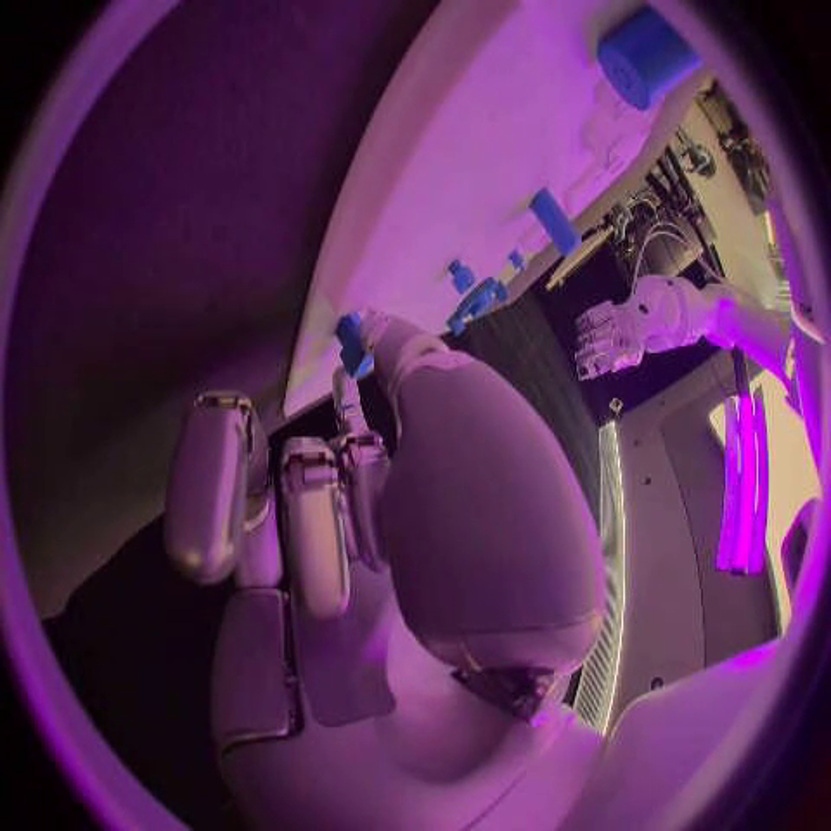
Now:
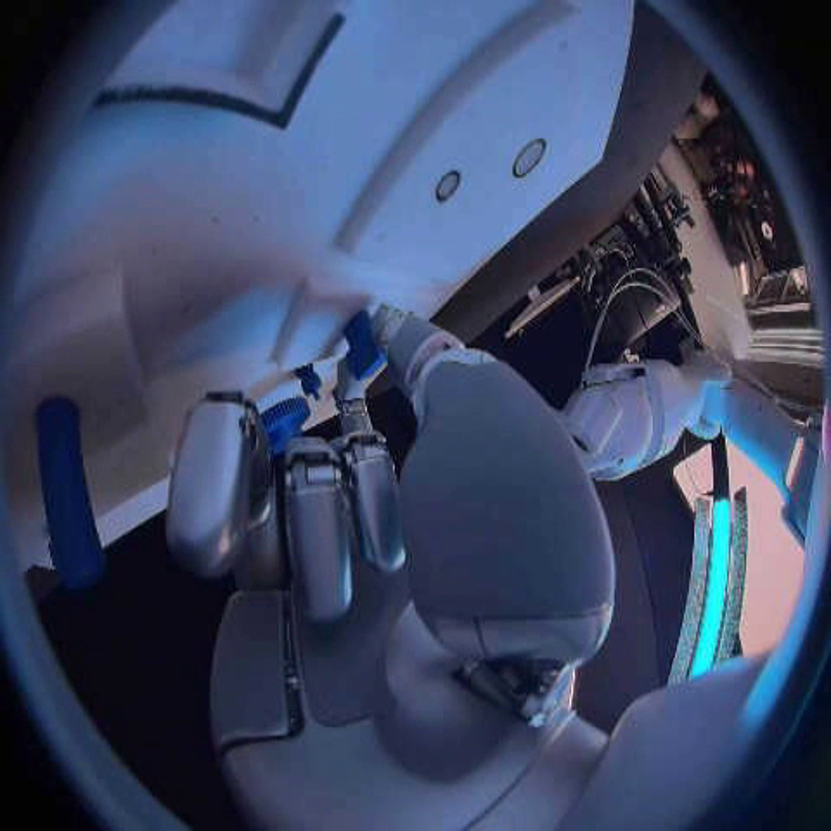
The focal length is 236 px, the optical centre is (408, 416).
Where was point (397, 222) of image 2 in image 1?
[581, 190]
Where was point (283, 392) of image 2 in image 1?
[496, 269]
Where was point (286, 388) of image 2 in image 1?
[499, 267]
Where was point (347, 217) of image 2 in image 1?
[573, 185]
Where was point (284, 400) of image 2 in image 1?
[490, 277]
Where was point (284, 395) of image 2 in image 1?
[493, 273]
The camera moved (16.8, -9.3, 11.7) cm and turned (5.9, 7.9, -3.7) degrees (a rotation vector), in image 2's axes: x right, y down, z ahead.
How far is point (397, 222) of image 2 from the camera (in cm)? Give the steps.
Match in image 1: (581, 190)
Lens distortion: too large to triangulate
Estimated depth ~ 8.1 cm
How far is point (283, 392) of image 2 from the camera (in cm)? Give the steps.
Match in image 1: (496, 269)
Lens distortion: too large to triangulate
Estimated depth ~ 15.6 cm
